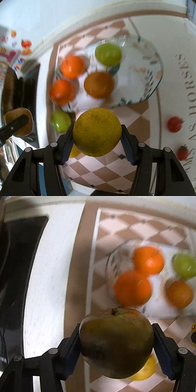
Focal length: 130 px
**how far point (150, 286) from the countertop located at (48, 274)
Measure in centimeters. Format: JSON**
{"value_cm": 20.0}

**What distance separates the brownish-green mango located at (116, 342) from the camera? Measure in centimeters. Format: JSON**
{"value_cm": 7.6}

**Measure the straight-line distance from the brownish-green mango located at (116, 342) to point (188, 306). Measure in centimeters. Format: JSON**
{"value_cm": 24.4}

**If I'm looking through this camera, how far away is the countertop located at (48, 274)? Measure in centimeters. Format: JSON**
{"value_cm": 25.5}

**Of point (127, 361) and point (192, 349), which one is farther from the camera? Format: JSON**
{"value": "point (192, 349)"}

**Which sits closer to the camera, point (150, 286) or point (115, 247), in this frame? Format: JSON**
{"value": "point (150, 286)"}

